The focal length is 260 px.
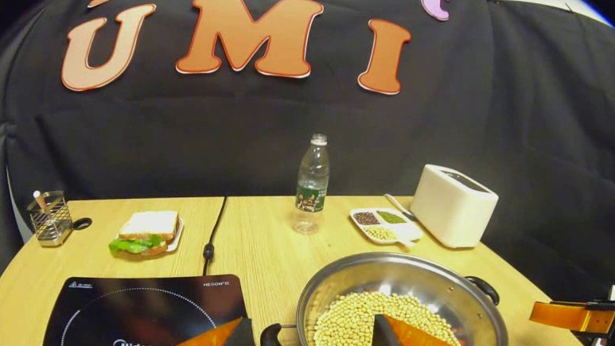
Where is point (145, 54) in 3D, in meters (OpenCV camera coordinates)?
(-0.424, -0.386, 0.508)

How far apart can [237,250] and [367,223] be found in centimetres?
31.0

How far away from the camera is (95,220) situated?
46.1 cm

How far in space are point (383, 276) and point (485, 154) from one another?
810 mm

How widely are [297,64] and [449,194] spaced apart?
521mm

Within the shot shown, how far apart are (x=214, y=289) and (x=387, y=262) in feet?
0.812

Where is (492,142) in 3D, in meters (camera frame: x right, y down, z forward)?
(0.707, -0.169, 0.797)

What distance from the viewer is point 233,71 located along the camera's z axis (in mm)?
582

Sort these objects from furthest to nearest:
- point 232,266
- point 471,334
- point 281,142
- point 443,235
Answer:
point 281,142
point 443,235
point 232,266
point 471,334

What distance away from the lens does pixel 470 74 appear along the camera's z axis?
27.27 inches

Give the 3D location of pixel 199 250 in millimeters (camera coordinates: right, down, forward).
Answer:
(-205, 159, 426)

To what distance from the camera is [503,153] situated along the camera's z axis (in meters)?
0.758

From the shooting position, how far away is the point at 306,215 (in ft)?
1.632

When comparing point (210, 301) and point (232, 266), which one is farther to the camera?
point (232, 266)

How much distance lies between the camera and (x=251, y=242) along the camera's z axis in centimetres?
47.8

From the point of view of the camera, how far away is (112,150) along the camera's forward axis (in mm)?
576

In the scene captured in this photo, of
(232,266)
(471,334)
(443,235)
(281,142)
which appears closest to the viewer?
(471,334)

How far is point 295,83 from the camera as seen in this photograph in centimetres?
62.5

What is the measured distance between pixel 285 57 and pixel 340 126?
0.853ft

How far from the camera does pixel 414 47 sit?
2.077 ft

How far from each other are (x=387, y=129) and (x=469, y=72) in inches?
16.39

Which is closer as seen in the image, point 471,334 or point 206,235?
point 471,334

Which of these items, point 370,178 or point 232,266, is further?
point 370,178
